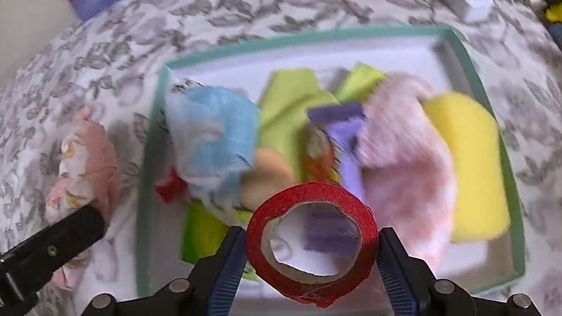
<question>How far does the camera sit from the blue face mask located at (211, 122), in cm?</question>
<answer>18.4 cm.</answer>
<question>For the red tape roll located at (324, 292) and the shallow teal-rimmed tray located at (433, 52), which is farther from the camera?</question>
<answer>The shallow teal-rimmed tray.</answer>
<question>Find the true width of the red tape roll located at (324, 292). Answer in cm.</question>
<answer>5.5 cm.</answer>
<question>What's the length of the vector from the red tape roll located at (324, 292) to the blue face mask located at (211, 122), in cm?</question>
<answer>13.3 cm.</answer>
